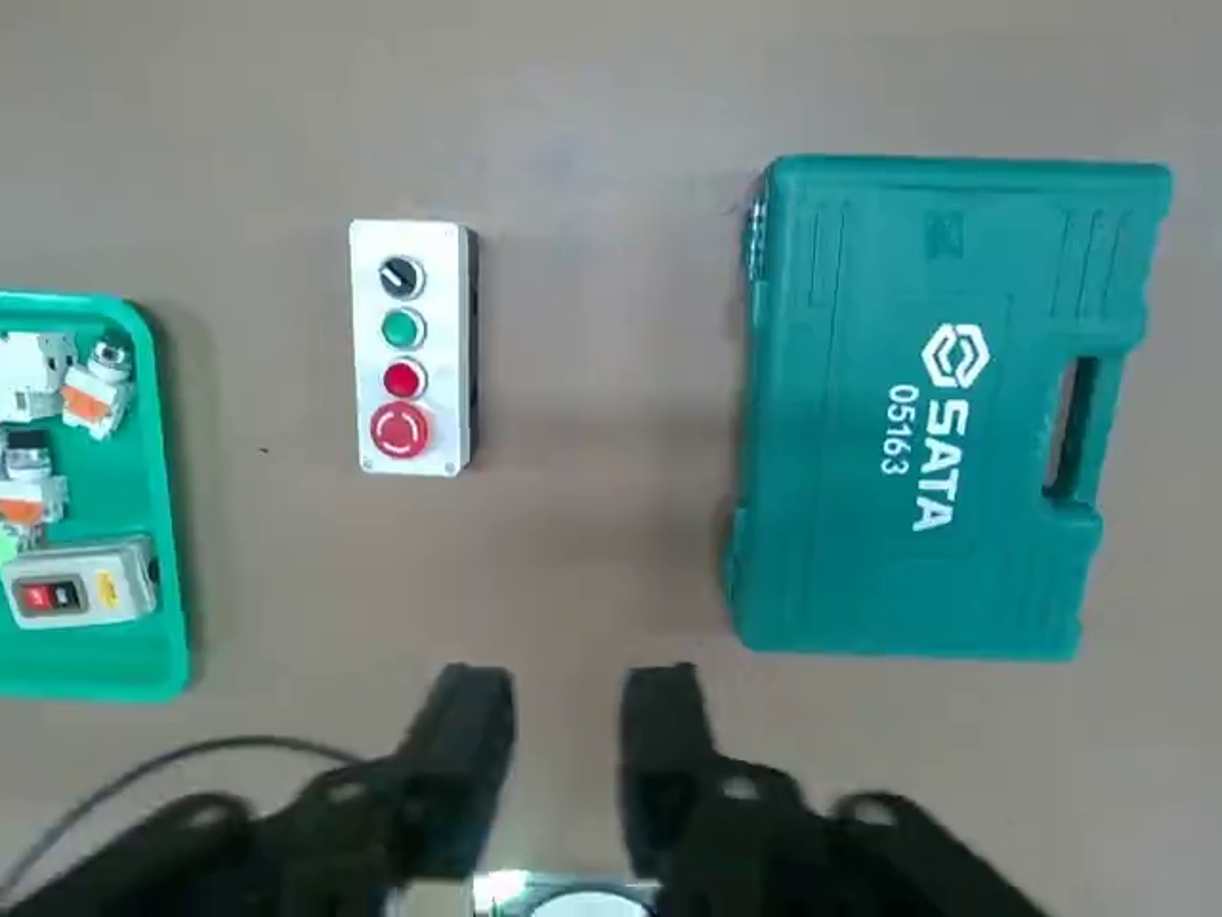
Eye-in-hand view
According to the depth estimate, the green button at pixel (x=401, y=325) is 48.3 centimetres from the camera.
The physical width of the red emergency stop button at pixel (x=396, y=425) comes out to 3.7 centimetres.
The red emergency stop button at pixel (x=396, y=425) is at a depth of 48.8 centimetres.
